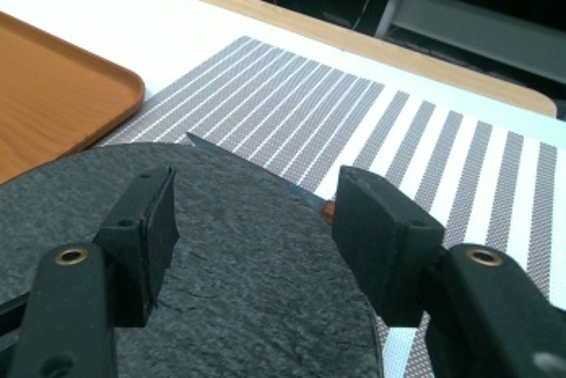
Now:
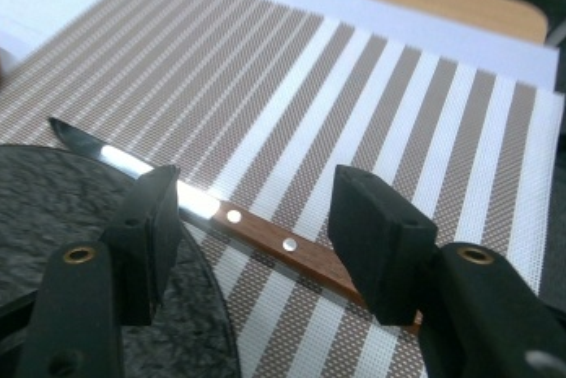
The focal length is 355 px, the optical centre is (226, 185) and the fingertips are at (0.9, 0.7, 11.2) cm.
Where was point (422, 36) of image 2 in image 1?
[462, 105]
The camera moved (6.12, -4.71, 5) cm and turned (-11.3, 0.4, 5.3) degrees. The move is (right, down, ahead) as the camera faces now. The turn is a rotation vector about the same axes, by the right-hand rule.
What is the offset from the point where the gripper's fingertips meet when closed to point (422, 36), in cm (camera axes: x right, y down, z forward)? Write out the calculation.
Match in image 1: (462, 105)
Lens distortion: small
Corrected for the turn = (462, 105) rotated by (11.3, -0.4, -5.3) degrees = (463, 4)
Parallax in x = 463 − 422 = 41 px
Pixels from centre = 463 − 226 = 237 px
Depth = (focal length × move right − pixels from centre × move ahead) ÷ parallax = (355 × 6.12 − 237 × 5) ÷ 41 = (2172.6 − 1185) ÷ 41 = 987.6 ÷ 41 = 24.1 cm
Right of the camera = (x − centre x) × depth ÷ focal length = (422 − 226) × 24.1 ÷ 355 = 13.3 cm
Down from the camera = (y − centre y) × depth ÷ focal length = (36 − 185) × 24.1 ÷ 355 = -10.1 cm
From the fingertips = (right, down, depth) − fingertips = (13.3, -10.1, 24.1) − (0.9, 0.7, 11.2) = (12.4, -10.8, 12.9) cm
Between the fingers? no
